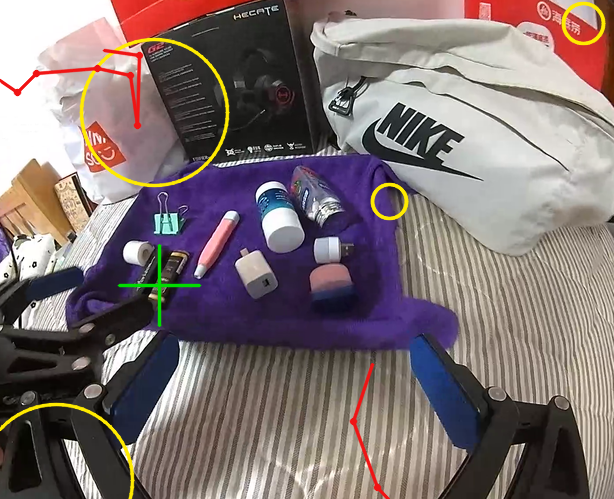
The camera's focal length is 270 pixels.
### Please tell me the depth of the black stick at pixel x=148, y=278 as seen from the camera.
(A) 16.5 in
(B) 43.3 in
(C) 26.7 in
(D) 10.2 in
(D) 10.2 in

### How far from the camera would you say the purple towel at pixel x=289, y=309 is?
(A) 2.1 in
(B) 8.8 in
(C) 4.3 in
(B) 8.8 in

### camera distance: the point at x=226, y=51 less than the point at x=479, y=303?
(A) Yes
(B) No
(B) No

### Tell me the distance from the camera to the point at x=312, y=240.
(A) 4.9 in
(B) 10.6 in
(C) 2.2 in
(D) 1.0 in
(B) 10.6 in

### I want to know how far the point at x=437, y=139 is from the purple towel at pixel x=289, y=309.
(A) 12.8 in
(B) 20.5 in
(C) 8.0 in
(C) 8.0 in

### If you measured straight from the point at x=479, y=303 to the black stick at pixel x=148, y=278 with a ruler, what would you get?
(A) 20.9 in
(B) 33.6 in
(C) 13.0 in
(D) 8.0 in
(C) 13.0 in

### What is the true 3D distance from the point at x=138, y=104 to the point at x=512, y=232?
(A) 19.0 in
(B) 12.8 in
(A) 19.0 in

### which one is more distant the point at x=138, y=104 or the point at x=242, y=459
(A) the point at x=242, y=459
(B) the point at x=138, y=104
(B) the point at x=138, y=104

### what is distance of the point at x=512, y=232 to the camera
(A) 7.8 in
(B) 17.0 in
(A) 7.8 in

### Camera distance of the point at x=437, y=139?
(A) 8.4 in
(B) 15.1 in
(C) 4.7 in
(A) 8.4 in

